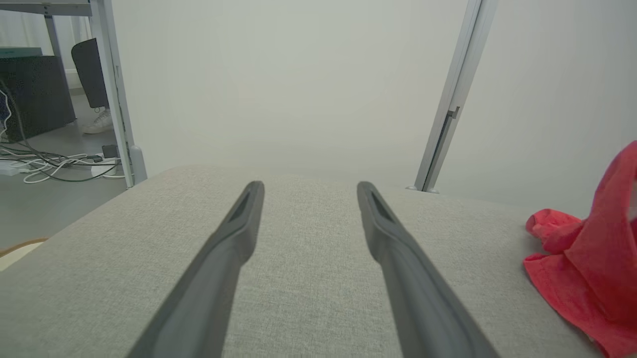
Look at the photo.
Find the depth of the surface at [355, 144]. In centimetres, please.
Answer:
Roughly 74.7 centimetres.
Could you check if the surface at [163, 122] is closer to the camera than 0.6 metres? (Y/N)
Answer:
N
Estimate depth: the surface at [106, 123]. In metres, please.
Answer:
I'd say 1.638 metres.
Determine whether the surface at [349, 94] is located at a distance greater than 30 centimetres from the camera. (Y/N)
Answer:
Y
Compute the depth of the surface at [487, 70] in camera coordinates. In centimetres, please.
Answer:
The camera is 62.0 centimetres from the surface at [487, 70].
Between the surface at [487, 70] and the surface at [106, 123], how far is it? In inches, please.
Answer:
Around 85.4 inches, point to point.
